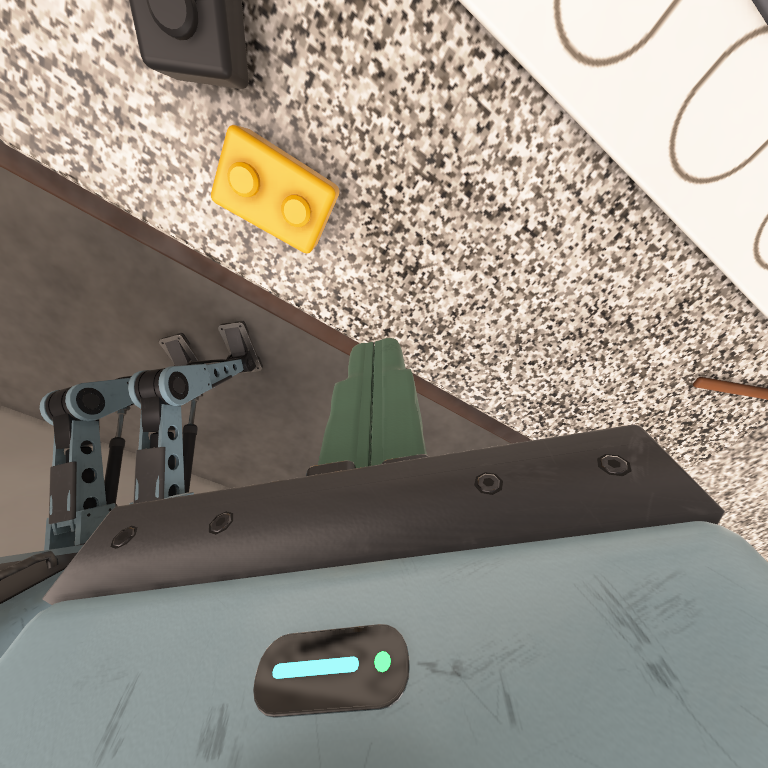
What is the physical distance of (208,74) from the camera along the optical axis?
22.9 cm

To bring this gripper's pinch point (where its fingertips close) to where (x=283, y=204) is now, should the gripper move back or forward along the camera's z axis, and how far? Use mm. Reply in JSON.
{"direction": "forward", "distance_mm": 117}

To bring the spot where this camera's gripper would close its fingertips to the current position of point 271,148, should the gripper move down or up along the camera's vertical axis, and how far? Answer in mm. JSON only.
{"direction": "up", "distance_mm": 171}

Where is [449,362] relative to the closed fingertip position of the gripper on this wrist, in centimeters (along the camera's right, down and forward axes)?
(8.2, -1.5, 25.2)

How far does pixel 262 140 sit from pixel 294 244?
0.254ft

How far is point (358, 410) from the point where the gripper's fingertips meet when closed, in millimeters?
51

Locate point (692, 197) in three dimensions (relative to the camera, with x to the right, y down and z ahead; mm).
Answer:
(277, -167, 299)

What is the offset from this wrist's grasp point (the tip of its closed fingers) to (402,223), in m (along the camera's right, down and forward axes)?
(0.020, -0.143, 0.168)

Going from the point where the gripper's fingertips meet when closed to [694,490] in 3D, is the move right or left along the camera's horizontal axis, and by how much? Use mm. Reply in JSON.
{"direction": "right", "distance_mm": 48}

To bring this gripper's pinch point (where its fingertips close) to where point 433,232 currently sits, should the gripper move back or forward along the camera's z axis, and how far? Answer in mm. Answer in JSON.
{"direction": "forward", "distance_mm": 172}

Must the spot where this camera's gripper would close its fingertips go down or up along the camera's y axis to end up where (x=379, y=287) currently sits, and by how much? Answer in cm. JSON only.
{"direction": "up", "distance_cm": 9.1}

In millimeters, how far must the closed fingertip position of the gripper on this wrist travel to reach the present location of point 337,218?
224

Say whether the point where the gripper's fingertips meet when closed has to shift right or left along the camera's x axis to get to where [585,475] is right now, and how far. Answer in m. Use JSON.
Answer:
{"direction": "right", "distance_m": 0.036}

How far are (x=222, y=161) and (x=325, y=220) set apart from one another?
0.09 meters

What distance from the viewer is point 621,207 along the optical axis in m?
0.31

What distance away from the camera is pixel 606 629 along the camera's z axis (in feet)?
0.12

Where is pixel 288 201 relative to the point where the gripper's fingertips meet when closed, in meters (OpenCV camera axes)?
(-0.074, -0.135, 0.114)

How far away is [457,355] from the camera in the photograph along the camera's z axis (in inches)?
15.72

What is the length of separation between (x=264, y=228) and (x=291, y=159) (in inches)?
2.26

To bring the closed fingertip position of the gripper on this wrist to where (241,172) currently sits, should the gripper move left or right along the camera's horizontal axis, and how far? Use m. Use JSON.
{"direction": "left", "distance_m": 0.107}
